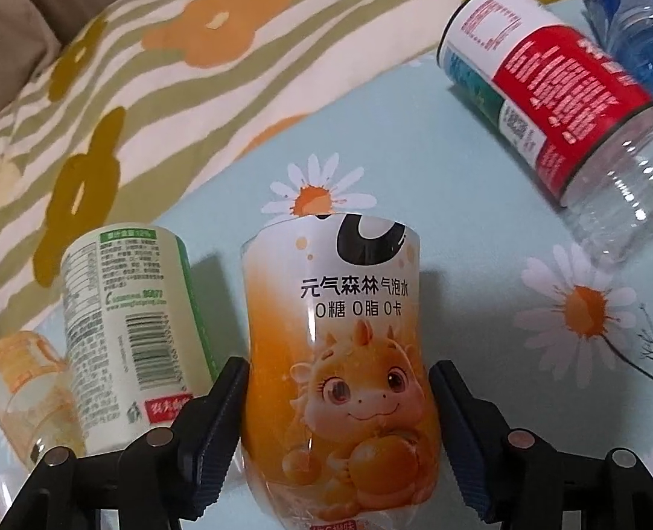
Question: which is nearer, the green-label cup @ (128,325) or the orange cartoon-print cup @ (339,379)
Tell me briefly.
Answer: The orange cartoon-print cup, I think.

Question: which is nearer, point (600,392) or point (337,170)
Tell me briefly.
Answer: Point (600,392), I think.

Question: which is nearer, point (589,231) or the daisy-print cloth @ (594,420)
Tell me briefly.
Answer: The daisy-print cloth @ (594,420), I think.

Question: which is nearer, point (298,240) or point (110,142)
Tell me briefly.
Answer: Point (298,240), I think.

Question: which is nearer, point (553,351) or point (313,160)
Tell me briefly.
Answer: Point (553,351), I think.

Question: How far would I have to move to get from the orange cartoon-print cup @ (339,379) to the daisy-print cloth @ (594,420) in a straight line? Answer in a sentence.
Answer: The distance is about 0.115 m.

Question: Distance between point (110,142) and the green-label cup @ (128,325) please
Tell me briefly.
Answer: Looks like 0.513 m.

